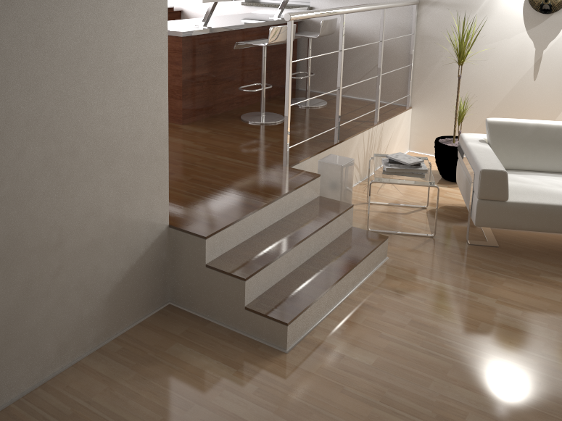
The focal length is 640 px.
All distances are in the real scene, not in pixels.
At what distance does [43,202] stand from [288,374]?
134 centimetres

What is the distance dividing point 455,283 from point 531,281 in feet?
1.55

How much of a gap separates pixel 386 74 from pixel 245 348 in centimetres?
377

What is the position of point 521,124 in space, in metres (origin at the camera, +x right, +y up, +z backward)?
(1.73, 0.61, -4.59)

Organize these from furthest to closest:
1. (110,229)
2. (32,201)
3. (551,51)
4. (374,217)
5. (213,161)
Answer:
(551,51)
(374,217)
(213,161)
(110,229)
(32,201)

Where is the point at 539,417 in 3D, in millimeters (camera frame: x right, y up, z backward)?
(1069, -840, -2891)

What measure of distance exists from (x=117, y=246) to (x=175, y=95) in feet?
7.81

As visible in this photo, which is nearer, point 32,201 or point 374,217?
point 32,201

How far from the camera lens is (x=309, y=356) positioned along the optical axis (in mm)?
3208

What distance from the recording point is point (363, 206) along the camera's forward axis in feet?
16.3

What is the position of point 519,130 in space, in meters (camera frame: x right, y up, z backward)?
(1.71, 0.58, -4.59)

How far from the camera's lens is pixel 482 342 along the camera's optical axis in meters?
3.37

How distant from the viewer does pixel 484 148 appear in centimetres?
447

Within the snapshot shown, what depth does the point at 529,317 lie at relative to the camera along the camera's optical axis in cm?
360

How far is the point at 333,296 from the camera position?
3.57 m

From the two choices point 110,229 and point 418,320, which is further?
point 418,320

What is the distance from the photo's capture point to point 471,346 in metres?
3.34

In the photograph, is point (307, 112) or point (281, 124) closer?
point (281, 124)

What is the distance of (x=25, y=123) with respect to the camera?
2.48m

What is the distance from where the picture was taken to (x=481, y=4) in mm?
5499

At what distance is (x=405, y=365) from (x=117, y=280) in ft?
4.67

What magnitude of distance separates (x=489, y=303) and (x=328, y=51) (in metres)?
3.54

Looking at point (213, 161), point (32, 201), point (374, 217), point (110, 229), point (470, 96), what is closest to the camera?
point (32, 201)
